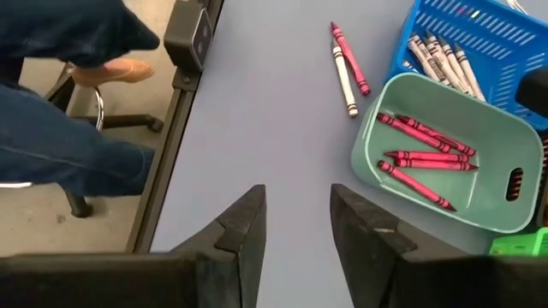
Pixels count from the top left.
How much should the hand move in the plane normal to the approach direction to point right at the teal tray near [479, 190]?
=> 198 mm right, 78 mm down
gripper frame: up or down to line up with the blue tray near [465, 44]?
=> Up
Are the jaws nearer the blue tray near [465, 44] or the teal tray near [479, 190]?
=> The teal tray
